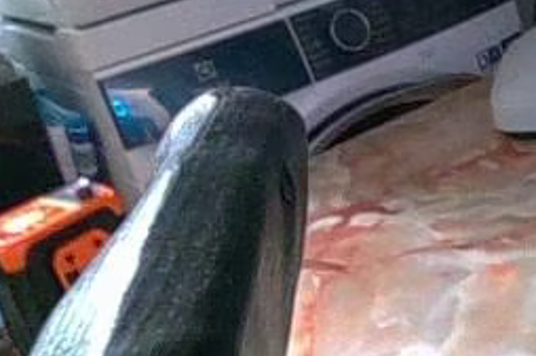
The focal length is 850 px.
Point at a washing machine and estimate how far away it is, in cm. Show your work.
Location: (372, 26)
Edge pixels: (45, 115), (513, 5)
Span in the image = √((513 − 45)² + (115 − 5)²) = 481 px
Real span ≈ 60.3 cm
Distance = focal length × real span / span in the image = 850 × 60.3 / 481 = 106.6 cm
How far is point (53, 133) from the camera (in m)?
0.944
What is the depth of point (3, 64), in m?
0.991
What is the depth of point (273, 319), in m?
0.080
